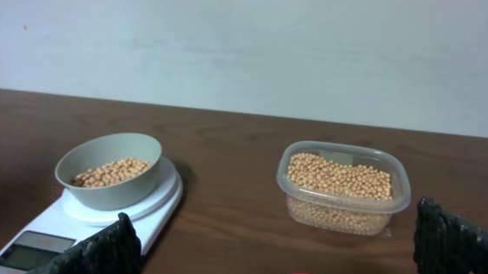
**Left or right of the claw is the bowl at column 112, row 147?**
left

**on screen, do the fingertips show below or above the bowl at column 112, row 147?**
below

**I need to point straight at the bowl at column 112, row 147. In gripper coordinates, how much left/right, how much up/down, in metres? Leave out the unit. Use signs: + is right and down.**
(-0.222, 0.106)

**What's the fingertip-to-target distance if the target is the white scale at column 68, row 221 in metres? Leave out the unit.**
0.348

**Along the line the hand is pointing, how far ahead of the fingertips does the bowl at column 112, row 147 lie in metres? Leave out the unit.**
0.279

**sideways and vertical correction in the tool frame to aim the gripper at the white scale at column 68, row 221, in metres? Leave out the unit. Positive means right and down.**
(-0.243, 0.162)

